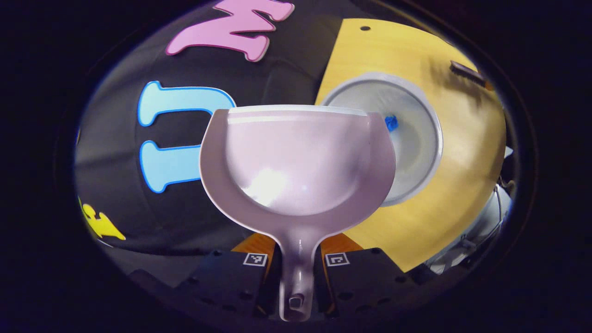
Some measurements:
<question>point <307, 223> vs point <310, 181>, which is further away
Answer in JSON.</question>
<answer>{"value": "point <310, 181>"}</answer>
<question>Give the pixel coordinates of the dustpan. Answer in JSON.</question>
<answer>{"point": [296, 157]}</answer>
